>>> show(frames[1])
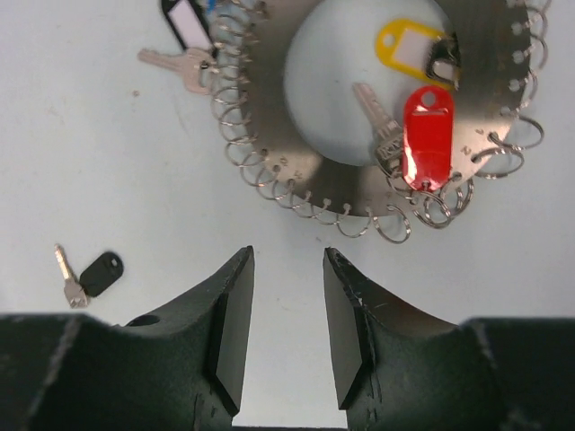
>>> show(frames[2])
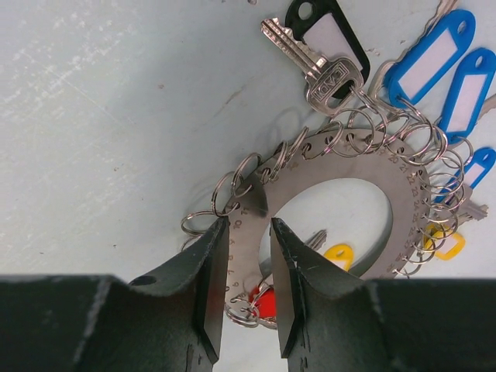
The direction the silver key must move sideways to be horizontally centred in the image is left.
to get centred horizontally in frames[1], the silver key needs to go right.
